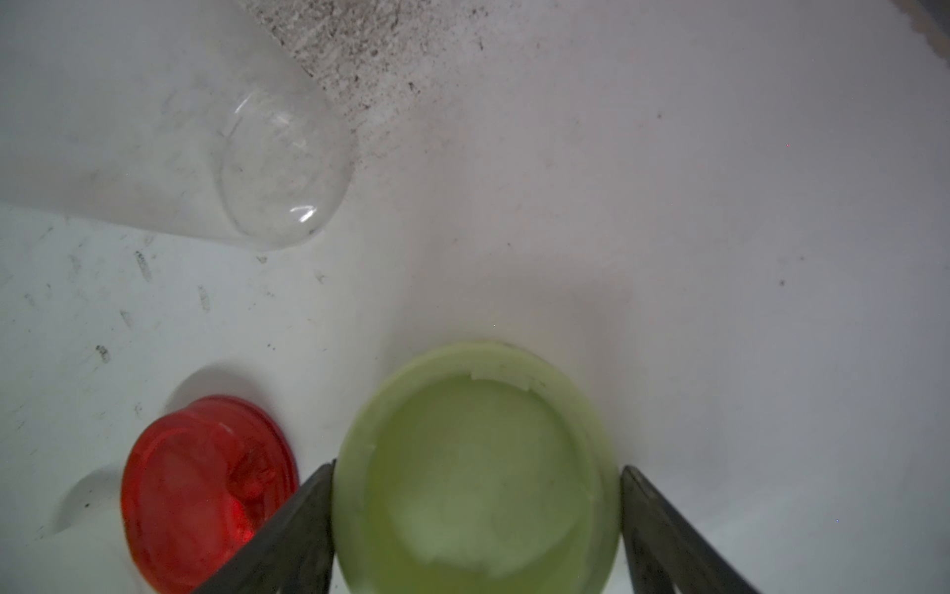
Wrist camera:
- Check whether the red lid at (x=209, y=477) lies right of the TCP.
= No.
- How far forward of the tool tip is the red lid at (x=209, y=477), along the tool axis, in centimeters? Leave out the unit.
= 1.2
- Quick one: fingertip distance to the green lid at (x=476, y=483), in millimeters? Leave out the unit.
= 4
